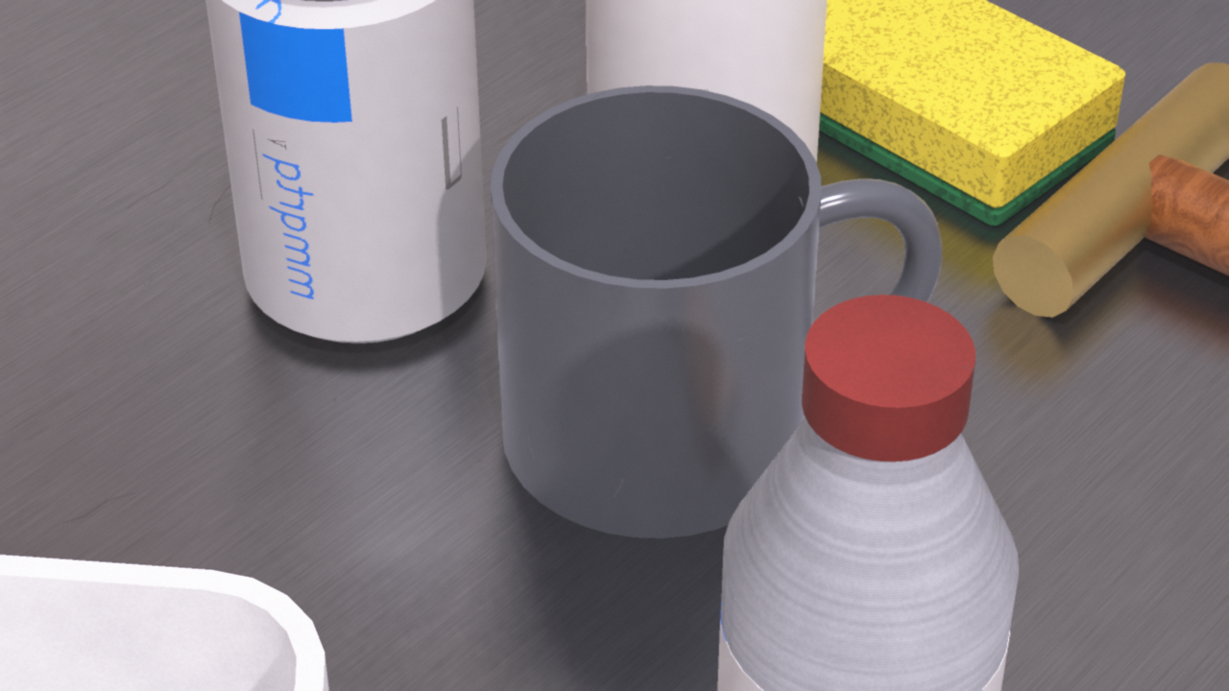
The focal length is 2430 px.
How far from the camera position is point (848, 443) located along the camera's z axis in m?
0.426

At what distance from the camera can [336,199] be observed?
648 millimetres

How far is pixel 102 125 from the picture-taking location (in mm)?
769

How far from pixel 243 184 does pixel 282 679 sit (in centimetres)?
16.9

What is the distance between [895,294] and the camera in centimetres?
64.9

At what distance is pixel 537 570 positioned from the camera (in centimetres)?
62.4

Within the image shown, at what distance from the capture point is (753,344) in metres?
0.597

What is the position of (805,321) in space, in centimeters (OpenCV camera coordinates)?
(4.8, -0.6, 61.6)

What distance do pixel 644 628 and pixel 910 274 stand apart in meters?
0.119

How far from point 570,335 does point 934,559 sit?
17.5 centimetres

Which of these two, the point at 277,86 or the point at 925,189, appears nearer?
the point at 277,86

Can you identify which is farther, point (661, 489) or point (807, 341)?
point (661, 489)

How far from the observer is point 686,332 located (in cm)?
58.6

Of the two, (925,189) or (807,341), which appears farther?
(925,189)

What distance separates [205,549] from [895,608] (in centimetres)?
24.7

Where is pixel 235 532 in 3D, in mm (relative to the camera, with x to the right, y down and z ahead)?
(-99, 49, 634)

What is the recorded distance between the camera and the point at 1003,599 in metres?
0.451
